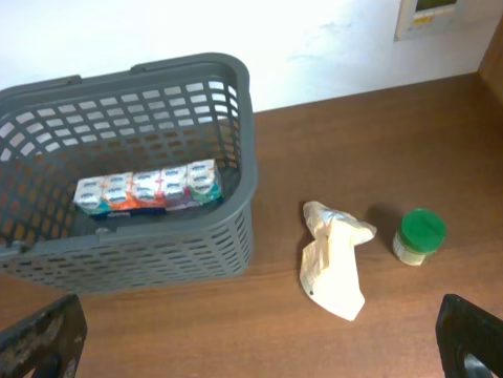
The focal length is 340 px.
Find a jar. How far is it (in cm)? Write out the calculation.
Location: (421, 232)
Edges: (406, 262), (431, 212)
Span in the image = √((431 - 406)² + (262 - 212)²) = 56 px
True span ≈ 9.2 cm
Depth = focal length × true span / span in the image = 340 × 9.2 / 56 = 55.9 cm
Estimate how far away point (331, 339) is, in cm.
53.2
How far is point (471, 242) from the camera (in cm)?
59.0
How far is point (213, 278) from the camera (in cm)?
60.3
